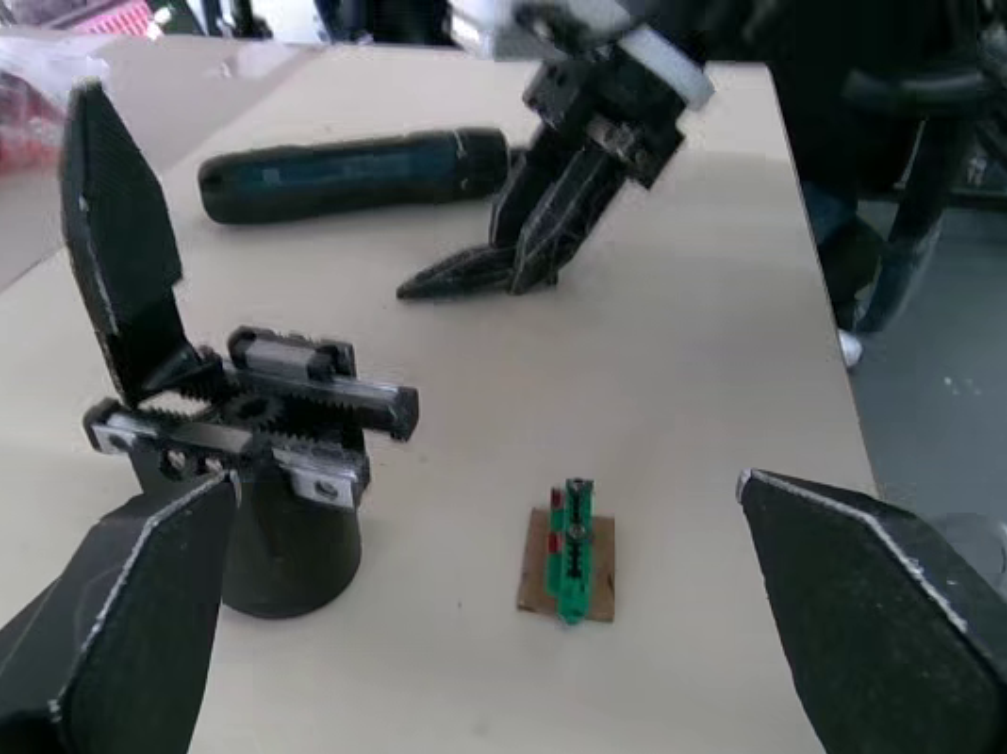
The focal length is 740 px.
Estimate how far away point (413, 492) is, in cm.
26.0
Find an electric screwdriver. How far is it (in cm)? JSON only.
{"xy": [349, 174], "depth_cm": 39.9}
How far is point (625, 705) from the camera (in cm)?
19.6
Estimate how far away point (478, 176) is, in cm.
41.6
